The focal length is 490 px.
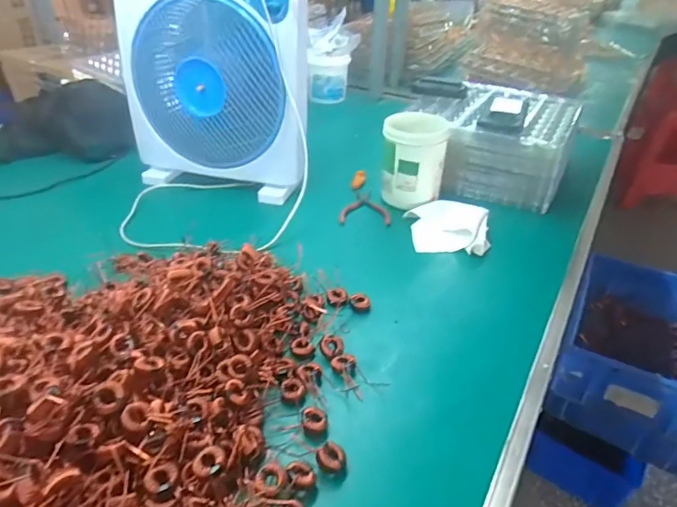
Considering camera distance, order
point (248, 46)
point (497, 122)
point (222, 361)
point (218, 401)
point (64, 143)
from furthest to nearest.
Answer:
1. point (64, 143)
2. point (497, 122)
3. point (248, 46)
4. point (222, 361)
5. point (218, 401)

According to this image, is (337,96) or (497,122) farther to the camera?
(337,96)

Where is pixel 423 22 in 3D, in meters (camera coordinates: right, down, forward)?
(0.232, -0.633, 1.332)

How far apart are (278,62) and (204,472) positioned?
0.584m

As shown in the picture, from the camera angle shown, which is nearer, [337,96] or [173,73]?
[173,73]

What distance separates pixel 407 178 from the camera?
78.3 centimetres

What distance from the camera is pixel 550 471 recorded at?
1154 millimetres

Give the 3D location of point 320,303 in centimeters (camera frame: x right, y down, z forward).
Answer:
(-2.2, 6.3, 60.6)

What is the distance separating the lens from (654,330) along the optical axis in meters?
1.051

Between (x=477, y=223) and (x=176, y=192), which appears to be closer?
(x=477, y=223)

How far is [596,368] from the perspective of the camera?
0.957 meters

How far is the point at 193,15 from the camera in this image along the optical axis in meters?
0.744

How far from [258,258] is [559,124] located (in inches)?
23.05

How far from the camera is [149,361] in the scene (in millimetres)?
448

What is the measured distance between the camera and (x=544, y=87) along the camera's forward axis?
1.162m

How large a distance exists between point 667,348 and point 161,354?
40.78 inches

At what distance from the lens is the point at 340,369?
51.9 cm

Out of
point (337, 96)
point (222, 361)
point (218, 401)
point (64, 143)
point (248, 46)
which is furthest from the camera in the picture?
point (337, 96)

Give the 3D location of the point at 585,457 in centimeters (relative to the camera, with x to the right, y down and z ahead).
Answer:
(56.3, 46.4, 110.4)

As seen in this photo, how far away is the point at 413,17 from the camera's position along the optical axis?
4.325 feet

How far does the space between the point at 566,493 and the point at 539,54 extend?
3.528ft

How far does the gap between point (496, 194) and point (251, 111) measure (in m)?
0.436

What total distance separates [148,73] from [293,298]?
48.1 cm
